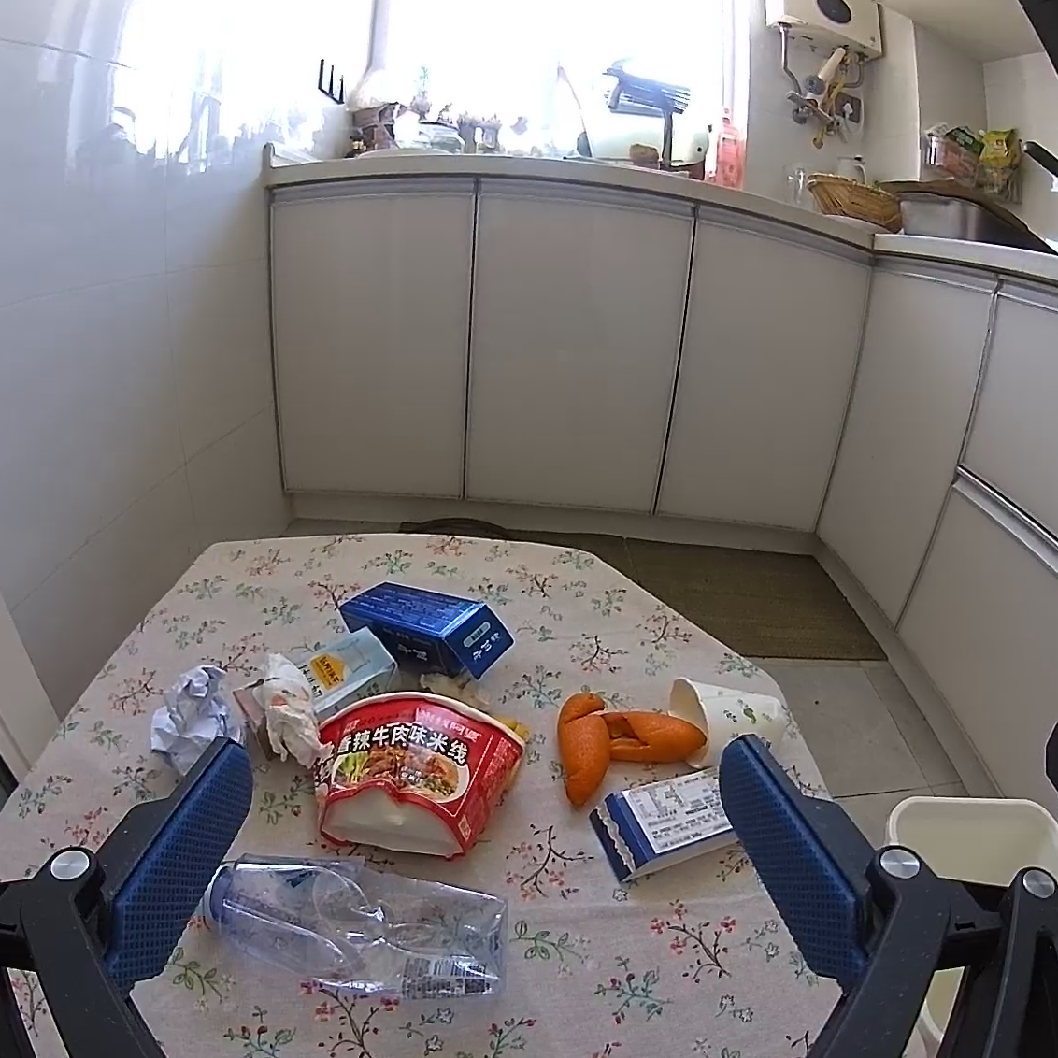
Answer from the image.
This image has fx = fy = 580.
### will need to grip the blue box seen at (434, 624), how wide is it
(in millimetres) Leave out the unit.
64

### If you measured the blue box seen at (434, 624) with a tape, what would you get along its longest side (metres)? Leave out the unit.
0.141

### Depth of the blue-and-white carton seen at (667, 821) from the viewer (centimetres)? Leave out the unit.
33.2

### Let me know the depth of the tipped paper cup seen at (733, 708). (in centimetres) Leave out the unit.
39.1

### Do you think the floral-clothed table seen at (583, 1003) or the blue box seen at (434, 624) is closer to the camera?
floral-clothed table

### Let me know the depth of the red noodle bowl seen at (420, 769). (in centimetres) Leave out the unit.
31.4

